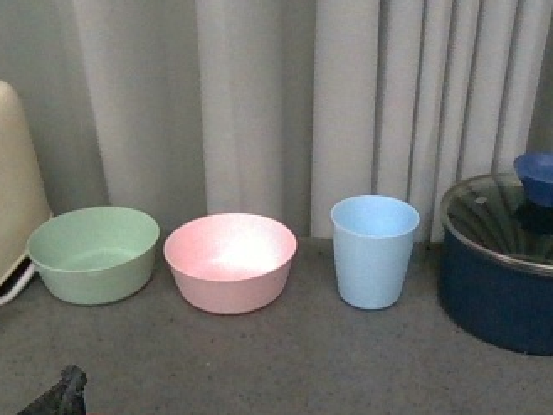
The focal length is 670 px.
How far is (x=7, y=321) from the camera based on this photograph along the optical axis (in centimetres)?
57.9

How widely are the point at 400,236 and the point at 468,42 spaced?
0.601 ft

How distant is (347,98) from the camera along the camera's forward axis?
61.9cm

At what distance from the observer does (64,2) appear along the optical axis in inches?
24.72

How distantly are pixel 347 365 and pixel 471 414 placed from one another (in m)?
0.101

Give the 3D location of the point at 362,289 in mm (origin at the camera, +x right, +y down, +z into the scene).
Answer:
(74, 71, 572)

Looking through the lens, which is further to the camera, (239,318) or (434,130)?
(434,130)

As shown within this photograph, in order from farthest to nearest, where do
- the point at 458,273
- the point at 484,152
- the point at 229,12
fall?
the point at 484,152, the point at 229,12, the point at 458,273

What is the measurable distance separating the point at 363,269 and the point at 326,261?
3.84 inches

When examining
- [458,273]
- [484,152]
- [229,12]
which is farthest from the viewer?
[484,152]

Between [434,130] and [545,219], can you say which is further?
[434,130]

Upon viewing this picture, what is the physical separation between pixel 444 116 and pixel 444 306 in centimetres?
17.7

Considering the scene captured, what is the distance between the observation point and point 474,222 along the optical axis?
21.36 inches

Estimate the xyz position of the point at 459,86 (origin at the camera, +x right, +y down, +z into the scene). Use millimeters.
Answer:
(165, -109, 604)

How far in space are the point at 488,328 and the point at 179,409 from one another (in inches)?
9.95

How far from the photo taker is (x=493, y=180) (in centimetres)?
60.9

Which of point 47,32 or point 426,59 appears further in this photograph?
point 47,32

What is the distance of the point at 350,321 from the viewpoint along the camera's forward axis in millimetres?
568

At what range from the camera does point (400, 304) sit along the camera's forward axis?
58.6 centimetres

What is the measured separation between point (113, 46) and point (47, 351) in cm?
28.0

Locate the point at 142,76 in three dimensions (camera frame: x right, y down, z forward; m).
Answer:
(-0.128, -0.125, 0.656)

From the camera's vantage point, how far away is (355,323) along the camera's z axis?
565 millimetres

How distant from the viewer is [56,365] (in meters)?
0.525
